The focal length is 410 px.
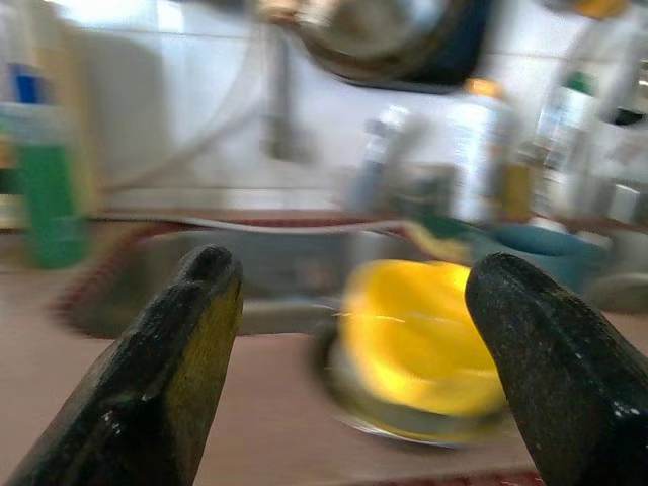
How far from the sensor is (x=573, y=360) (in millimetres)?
65

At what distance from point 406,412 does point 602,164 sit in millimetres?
762

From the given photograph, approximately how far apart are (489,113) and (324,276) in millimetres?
368

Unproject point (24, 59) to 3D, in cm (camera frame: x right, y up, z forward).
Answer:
(-33.1, 19.6, 44.5)

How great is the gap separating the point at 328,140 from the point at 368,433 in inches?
21.40

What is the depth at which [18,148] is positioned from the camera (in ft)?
1.325

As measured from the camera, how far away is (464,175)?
0.673 meters

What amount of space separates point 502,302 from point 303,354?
0.811 feet

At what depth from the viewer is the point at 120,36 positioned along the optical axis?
2.015 ft

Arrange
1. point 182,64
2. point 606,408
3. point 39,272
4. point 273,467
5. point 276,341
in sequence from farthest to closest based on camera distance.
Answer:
point 182,64
point 39,272
point 276,341
point 273,467
point 606,408

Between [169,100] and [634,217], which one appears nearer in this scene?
[169,100]

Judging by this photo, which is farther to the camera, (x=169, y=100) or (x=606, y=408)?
(x=169, y=100)

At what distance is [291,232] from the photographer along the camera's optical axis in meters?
0.649

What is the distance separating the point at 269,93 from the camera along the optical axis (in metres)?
0.650

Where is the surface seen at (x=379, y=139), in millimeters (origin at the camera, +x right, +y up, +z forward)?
(80, 156, 635)

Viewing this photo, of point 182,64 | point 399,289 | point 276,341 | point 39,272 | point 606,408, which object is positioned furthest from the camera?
point 182,64

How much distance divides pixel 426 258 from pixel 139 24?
0.548m

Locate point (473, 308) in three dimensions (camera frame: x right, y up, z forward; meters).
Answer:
(0.037, -0.017, 0.103)

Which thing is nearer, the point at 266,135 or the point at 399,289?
the point at 399,289

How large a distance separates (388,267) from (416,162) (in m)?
0.498

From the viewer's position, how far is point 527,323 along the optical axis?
0.256 feet

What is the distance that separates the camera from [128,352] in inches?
2.46

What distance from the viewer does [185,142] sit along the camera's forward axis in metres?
0.670
